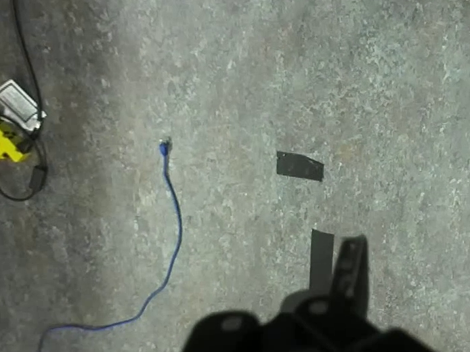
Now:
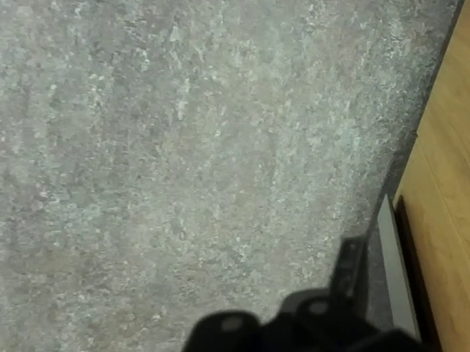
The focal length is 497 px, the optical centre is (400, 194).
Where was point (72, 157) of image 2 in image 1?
[436, 250]
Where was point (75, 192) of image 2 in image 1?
[437, 280]
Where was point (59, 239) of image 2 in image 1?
[424, 321]
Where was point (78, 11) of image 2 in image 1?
[443, 131]
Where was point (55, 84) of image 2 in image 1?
[424, 193]
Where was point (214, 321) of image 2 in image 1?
on the gripper
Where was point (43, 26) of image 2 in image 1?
[416, 148]
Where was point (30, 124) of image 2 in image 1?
[405, 228]
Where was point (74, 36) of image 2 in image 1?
[440, 151]
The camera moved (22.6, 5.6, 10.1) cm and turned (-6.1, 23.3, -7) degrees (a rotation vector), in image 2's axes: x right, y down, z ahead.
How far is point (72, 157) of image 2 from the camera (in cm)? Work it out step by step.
Match in image 1: (436, 250)
Lens distortion: small
With the camera's turn undone = (436, 250) rotated by (6.1, -23.3, 7) degrees = (224, 189)
Shift in x = 224 - 72 = 152 px
Pixels from centre = 224 - 400 = -176 px
Depth = (focal length * move right - pixels from centre * move ahead) / shift = (497 * 22.6 - (-176) * 10.1) / 152 = (11232.2 - (-1777.6)) / 152 = 13009.8 / 152 = 85.6 cm
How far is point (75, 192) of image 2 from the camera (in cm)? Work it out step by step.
Match in image 1: (437, 280)
Lens distortion: small
With the camera's turn undone = (437, 280) rotated by (6.1, -23.3, 7) degrees = (221, 220)
Shift in x = 221 - 75 = 146 px
Pixels from centre = 221 - 400 = -179 px
Depth = (focal length * move right - pixels from centre * move ahead) / shift = (497 * 22.6 - (-179) * 10.1) / 146 = (11232.2 - (-1807.9)) / 146 = 13040.1 / 146 = 89.3 cm
